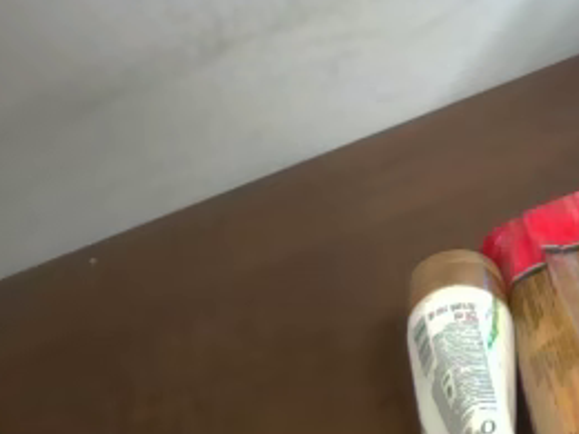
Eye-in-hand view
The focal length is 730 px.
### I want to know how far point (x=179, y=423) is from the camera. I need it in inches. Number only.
16.5

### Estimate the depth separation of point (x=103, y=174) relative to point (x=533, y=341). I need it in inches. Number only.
15.7

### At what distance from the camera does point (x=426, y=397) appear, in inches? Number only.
11.3

